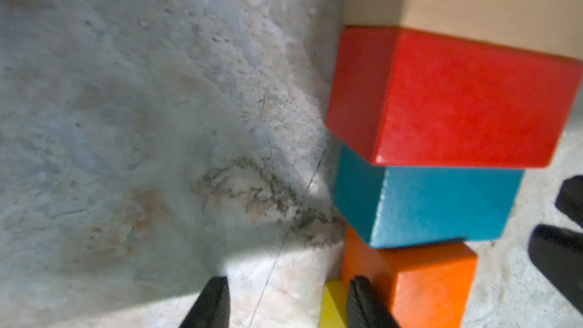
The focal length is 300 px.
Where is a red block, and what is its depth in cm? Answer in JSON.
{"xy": [436, 100], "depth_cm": 6.8}
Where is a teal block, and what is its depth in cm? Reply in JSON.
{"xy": [403, 206], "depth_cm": 8.0}
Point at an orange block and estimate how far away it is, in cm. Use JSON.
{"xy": [421, 277], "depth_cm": 8.2}
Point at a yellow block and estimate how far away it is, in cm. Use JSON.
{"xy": [333, 307], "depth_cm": 10.6}
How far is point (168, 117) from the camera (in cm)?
8.1
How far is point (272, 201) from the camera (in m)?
0.097
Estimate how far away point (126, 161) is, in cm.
8.2
